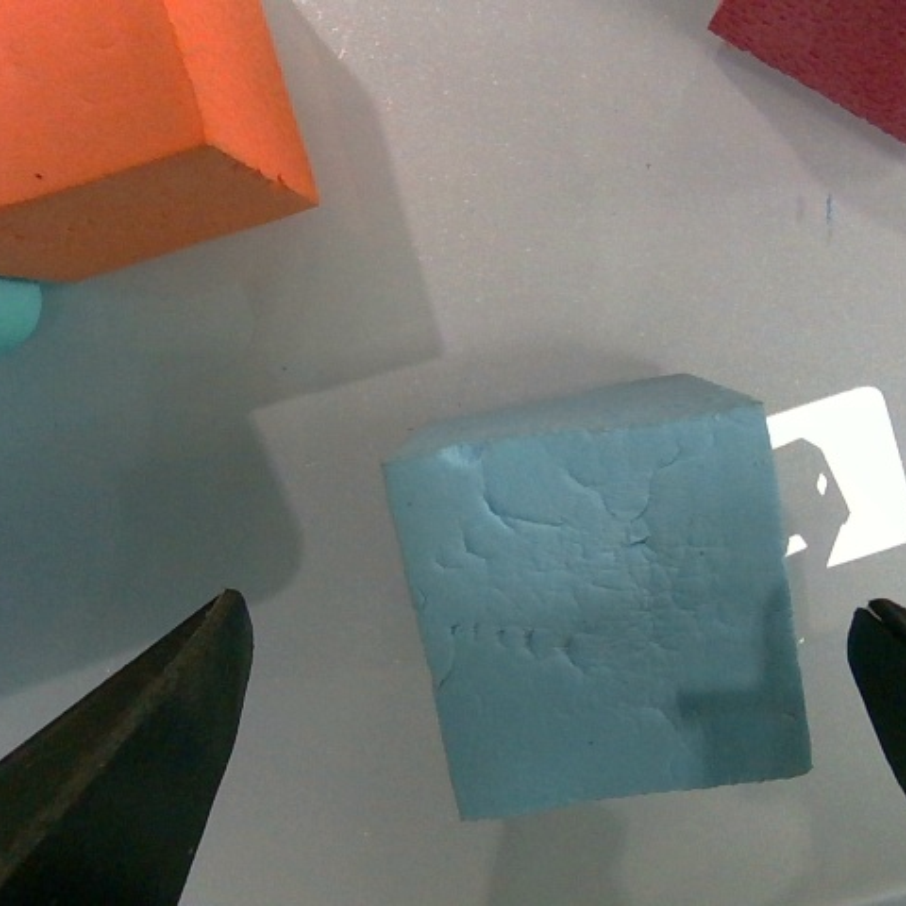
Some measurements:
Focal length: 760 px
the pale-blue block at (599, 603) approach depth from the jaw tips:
0.9 cm
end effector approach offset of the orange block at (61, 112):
4.4 cm
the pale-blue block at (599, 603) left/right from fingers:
Right 0.9 cm
